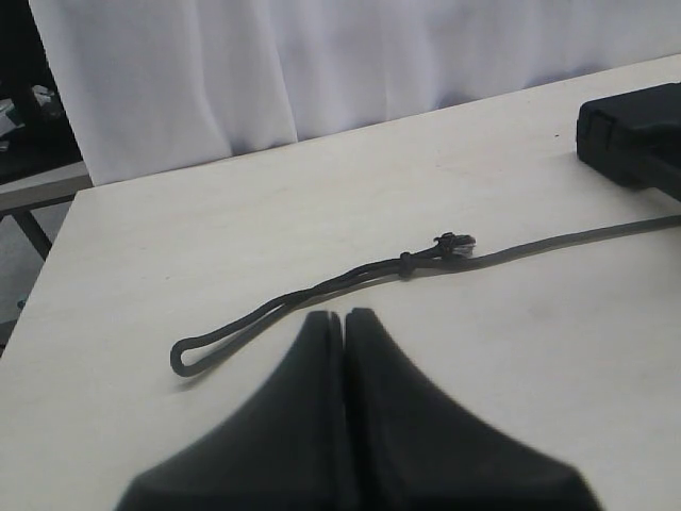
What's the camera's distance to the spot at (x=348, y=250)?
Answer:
18.4 in or so.
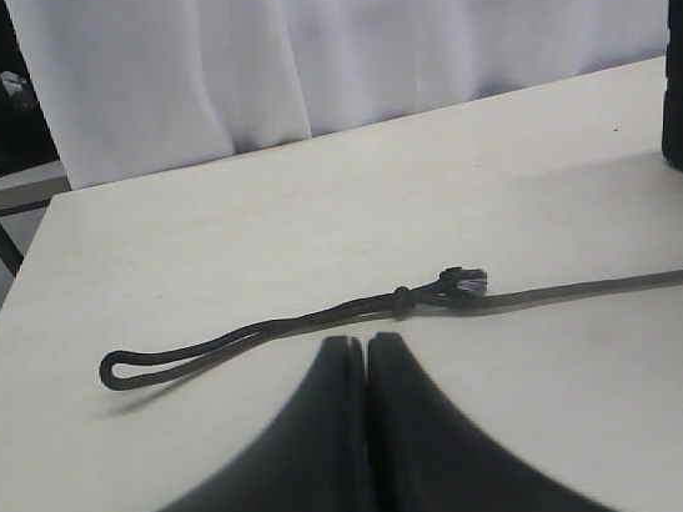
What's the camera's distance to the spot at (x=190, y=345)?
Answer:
16.8 in or so.
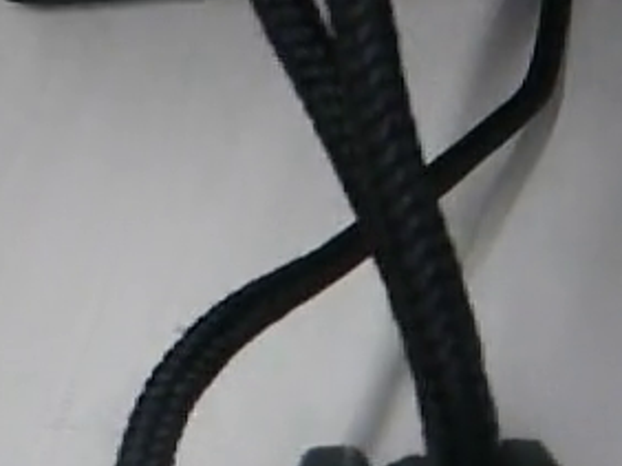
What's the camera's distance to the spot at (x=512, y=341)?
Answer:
10.3 in or so.
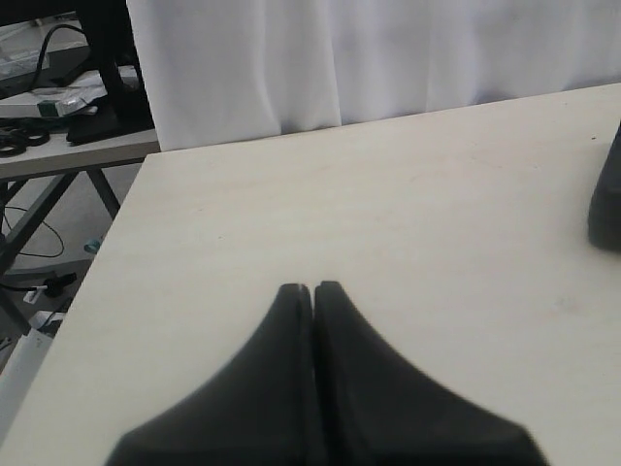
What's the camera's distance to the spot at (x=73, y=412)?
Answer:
12.9 in or so.
